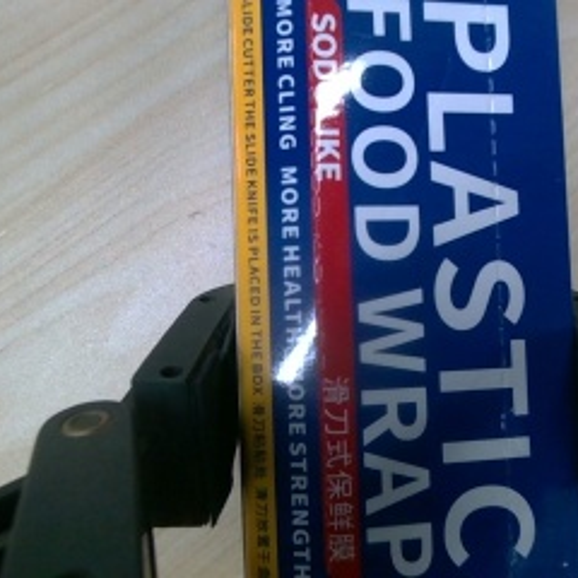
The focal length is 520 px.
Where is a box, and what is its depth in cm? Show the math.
Location: (405, 321)
Opposite edges: (239, 292), (569, 283)
Size in pixels = sqrt((569 - 239)**2 + (292 - 283)**2) = 330 px
True size ~ 4.4 cm
Distance from the camera = focal length * true size / size in pixels = 520 * 4.4 / 330 = 6.9 cm
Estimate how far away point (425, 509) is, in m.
0.07
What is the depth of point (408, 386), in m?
0.07
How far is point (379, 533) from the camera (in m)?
0.07
